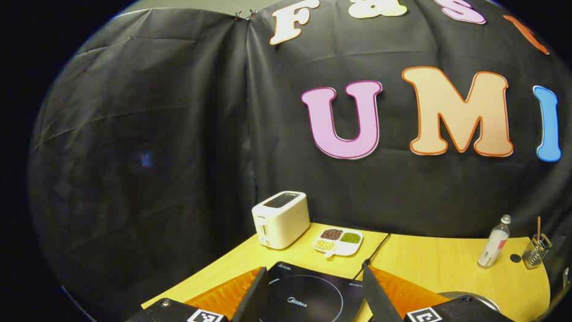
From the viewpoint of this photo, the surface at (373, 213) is 593 mm away.
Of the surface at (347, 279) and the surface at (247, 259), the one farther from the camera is the surface at (247, 259).
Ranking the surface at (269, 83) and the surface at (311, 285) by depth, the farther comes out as the surface at (269, 83).
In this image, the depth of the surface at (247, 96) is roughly 847 mm.
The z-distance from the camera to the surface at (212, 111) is 737 mm.
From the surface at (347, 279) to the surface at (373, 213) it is 318 mm.
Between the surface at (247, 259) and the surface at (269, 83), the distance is 758 mm.
